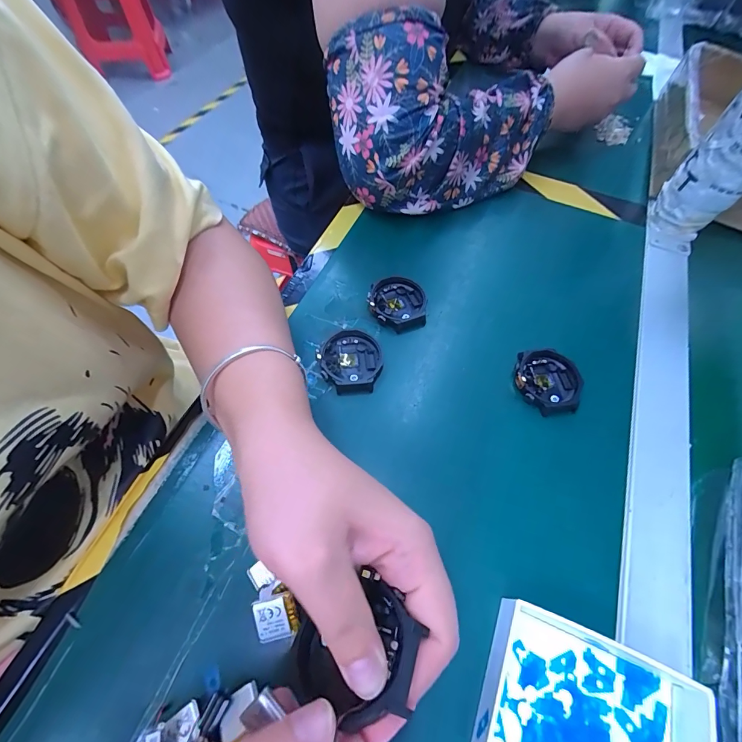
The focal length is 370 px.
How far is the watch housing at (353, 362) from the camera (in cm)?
28.9
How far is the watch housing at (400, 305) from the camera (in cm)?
32.0
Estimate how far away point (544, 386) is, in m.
0.282
